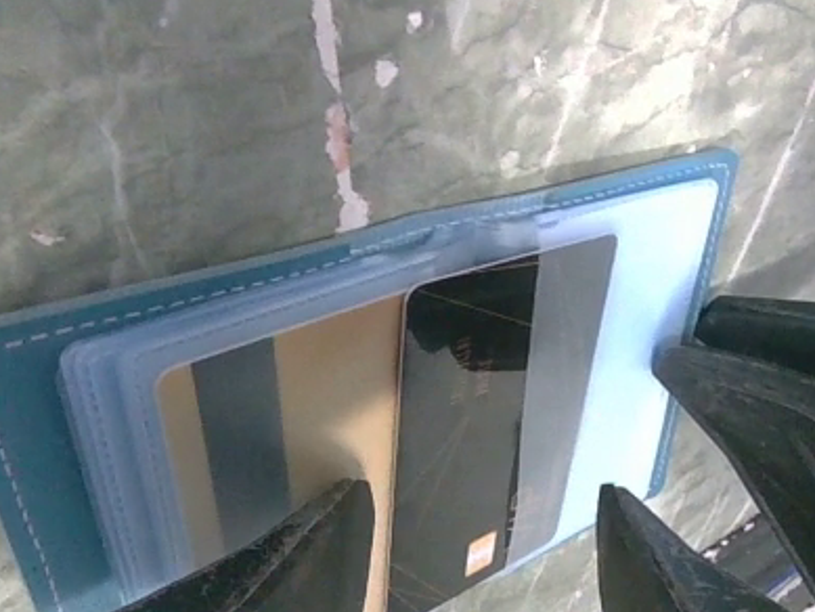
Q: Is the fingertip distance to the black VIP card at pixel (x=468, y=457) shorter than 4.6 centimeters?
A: Yes.
